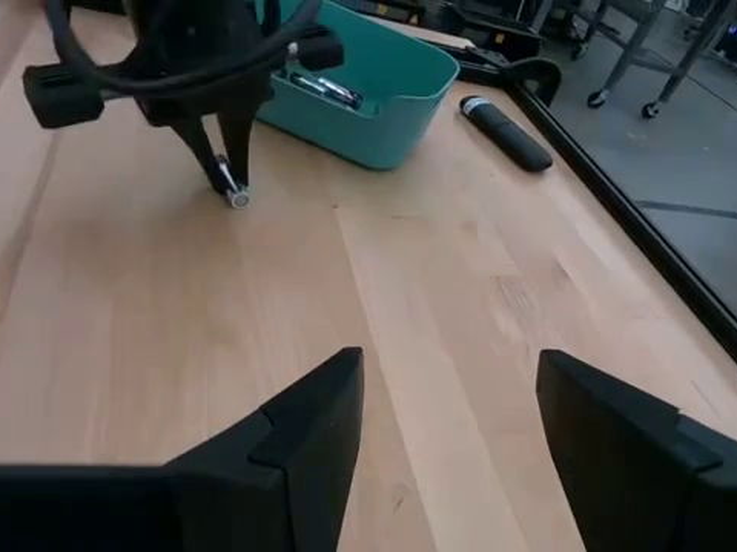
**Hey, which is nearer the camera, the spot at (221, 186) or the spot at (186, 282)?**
The spot at (186, 282).

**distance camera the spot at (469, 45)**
70.6 cm.

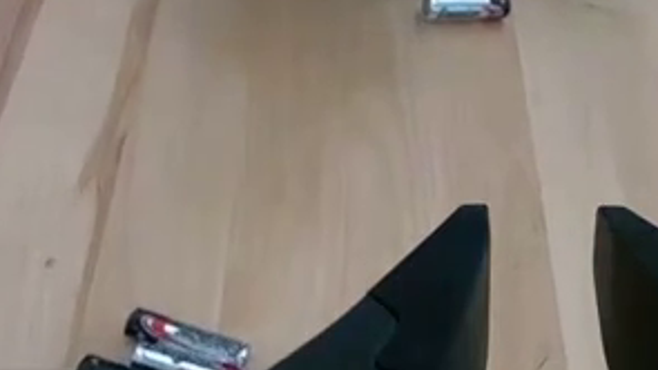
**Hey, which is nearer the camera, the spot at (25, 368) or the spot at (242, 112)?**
The spot at (25, 368).

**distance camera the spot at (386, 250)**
31.4 cm.

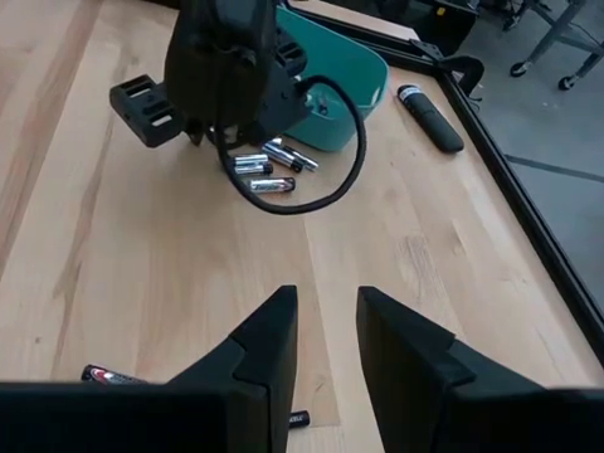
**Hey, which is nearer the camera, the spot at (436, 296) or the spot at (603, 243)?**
The spot at (436, 296).

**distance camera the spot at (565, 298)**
46.0 cm.

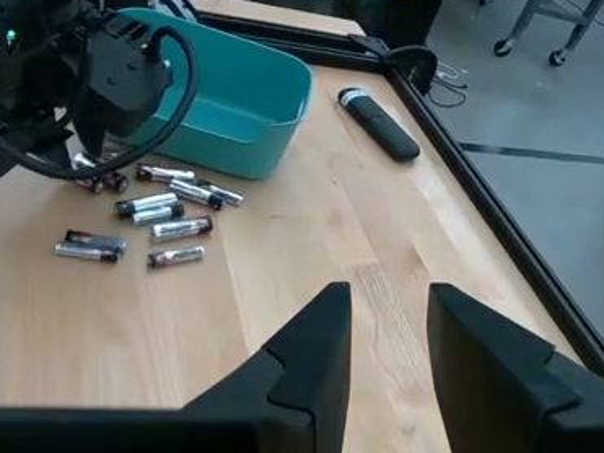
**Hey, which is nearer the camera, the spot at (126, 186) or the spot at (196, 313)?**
The spot at (196, 313).

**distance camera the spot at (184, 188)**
47.3 cm.

